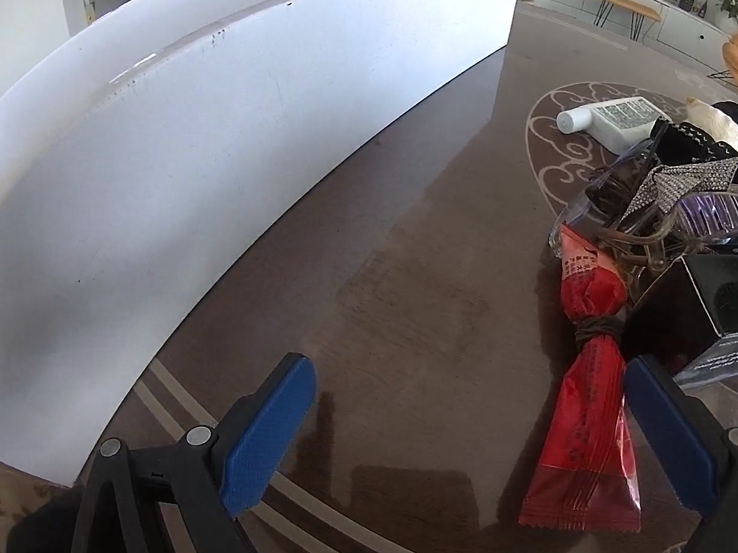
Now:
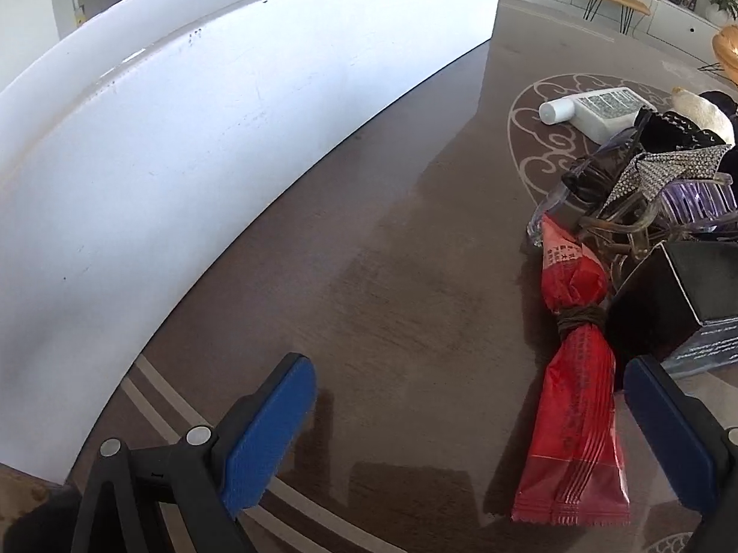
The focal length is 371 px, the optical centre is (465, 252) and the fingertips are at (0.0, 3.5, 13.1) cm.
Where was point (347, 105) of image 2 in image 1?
[365, 111]
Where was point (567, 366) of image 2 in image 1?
[580, 376]
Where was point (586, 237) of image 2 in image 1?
[604, 248]
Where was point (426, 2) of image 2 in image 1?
[446, 7]
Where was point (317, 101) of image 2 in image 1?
[336, 106]
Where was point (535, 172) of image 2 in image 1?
[553, 181]
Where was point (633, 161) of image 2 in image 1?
[650, 174]
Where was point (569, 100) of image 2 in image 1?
[586, 109]
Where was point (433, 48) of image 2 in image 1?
[452, 55]
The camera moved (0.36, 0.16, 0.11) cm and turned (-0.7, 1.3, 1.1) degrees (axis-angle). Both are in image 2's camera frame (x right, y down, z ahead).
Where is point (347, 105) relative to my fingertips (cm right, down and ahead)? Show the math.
In image 1: (365, 111)
Lens distortion: too large to triangulate
Estimated depth: about 19.2 cm
Right of the camera: about -6.7 cm
Down from the camera: about -8.4 cm
From the fingertips = (right, down, depth) - fingertips = (-6.7, -8.4, 19.2) - (0.0, 3.5, 13.1) = (-6.7, -11.9, 6.1) cm
Between the fingers? no
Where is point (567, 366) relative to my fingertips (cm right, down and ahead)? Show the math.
In image 1: (580, 376)
Lens distortion: small
Without the rotation = (580, 376) rotated by (0.7, -1.3, -1.1) degrees = (573, 368)
Disparity in x = 573 - 567 = 6 px, too small to triangulate
Estimated depth: about 12.1 cm
Right of the camera: about 3.5 cm
Down from the camera: about 3.9 cm
From the fingertips = (right, down, depth) - fingertips = (3.5, 3.9, 12.1) - (0.0, 3.5, 13.1) = (3.5, 0.4, -1.0) cm
Between the fingers? maybe
